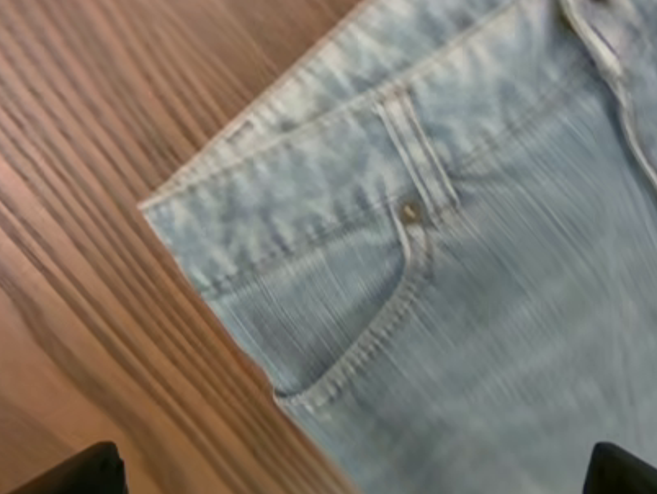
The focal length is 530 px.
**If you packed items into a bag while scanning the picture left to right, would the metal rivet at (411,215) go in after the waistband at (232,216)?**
yes

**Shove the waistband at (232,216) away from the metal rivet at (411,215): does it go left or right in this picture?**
left

